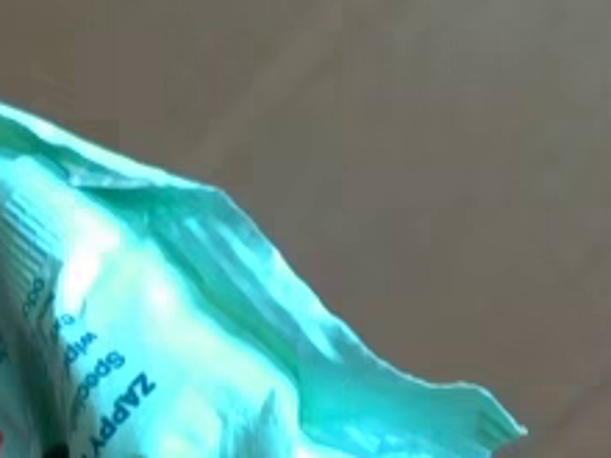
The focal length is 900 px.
Prompt: How long would a straight line from the surface at (451, 29) to the surface at (423, 223) be? No need to be exact. Don't use digits.
Response: two inches

Prompt: Find the real distance, not the image one, between the surface at (362, 112) and the surface at (123, 40). No need to be exact. Don't use digits.
Response: three inches

Prompt: In this picture, how far from the camera is the surface at (131, 23)? No need to be exact. Don't use digits.
Response: eleven inches

Prompt: I'd like to know the distance between the surface at (384, 56) and the surface at (290, 37). No need to be exact. Don't use digits.
Response: one inch

Prompt: For this image, determine the depth of the surface at (451, 29). No need to be exact. Don't use digits.
Response: eleven inches

